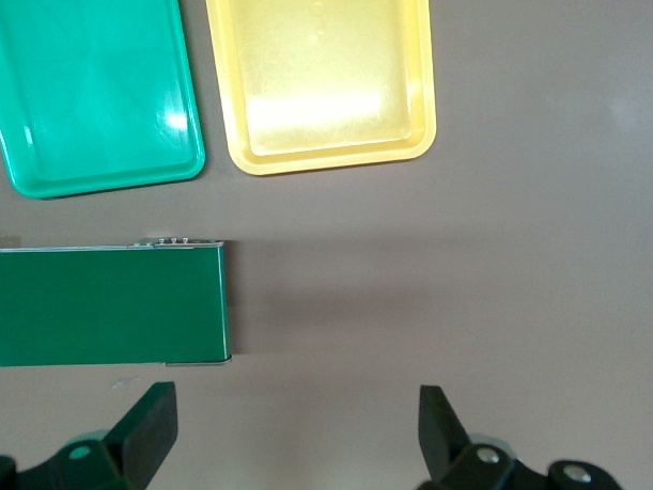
Input: Please report the distance between the lens and the conveyor belt at x=102, y=305.
A: 27.3 cm B: 51.2 cm C: 14.6 cm
Output: B
Input: how far is the spot at x=345, y=409 from the conveyor belt at x=102, y=305 in real life
A: 36.9 cm B: 18.2 cm
Output: A
Input: quick check: the spot at x=172, y=172 or the spot at x=345, y=409 closer to cam?
A: the spot at x=345, y=409 B: the spot at x=172, y=172
Output: B
Input: I'd like the distance from the camera to the spot at x=339, y=156.
A: 100.0 cm B: 53.2 cm
Output: B
Input: What is the depth value of the spot at x=465, y=251?
A: 57.9 cm B: 35.7 cm
Output: A
Input: Please tell me the depth of the spot at x=200, y=116 as seen from the camera.
A: 23.8 cm B: 53.6 cm C: 35.8 cm
Output: B
Input: Along the viewing direction, how far away is the spot at x=297, y=198?
A: 205.8 cm B: 107.3 cm C: 29.2 cm D: 55.9 cm
Output: D
Input: Is the separation between the spot at x=65, y=100 and the camera under 100 cm?
A: No B: Yes
Output: B
